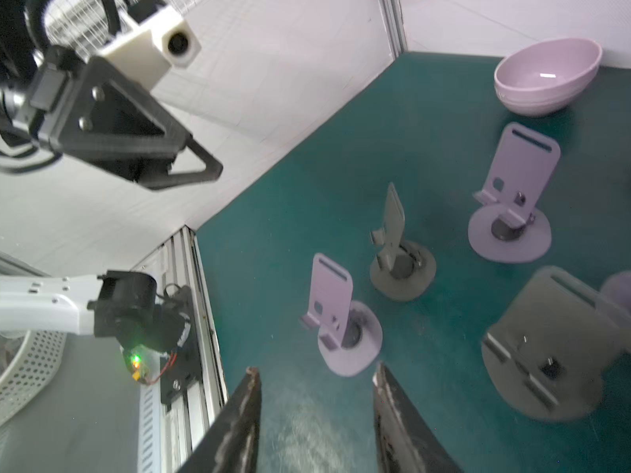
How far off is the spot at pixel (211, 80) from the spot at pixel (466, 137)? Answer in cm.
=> ~51.0 centimeters
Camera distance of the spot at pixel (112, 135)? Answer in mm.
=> ~170 millimeters
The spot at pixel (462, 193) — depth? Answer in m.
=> ~0.392 meters
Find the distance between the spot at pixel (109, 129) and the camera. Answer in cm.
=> ~17.0 centimeters
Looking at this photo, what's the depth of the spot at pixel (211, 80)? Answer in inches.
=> ~21.7 inches
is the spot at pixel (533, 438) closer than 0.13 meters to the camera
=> no
